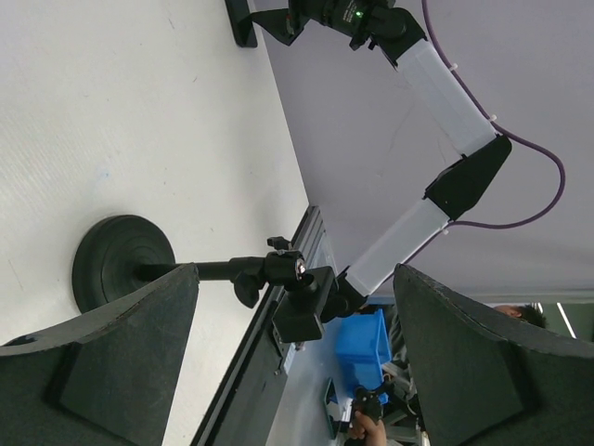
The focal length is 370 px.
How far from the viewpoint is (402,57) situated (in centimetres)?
52.9

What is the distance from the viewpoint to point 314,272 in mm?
314

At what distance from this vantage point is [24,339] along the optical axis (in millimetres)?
73

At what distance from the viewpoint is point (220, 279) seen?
0.950ft

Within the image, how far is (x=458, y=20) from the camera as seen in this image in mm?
645

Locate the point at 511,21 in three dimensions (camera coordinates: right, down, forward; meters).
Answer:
(0.368, -0.357, 0.622)

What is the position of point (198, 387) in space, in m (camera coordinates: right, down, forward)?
(-0.121, 0.191, 0.435)

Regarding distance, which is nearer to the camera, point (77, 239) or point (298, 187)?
point (77, 239)

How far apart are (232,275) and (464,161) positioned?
0.395 meters

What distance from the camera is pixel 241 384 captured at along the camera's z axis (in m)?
0.520

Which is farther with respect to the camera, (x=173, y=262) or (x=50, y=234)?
(x=173, y=262)

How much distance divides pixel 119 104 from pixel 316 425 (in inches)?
29.06

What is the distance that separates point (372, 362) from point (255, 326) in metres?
0.475

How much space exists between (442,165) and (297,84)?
1.178 feet

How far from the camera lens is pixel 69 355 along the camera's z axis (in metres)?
0.066

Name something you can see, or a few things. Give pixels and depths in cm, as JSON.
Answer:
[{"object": "phone stand", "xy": [122, 261], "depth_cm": 32.3}]

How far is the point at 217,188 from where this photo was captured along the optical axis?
50.8 centimetres

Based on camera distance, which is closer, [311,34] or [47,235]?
[47,235]
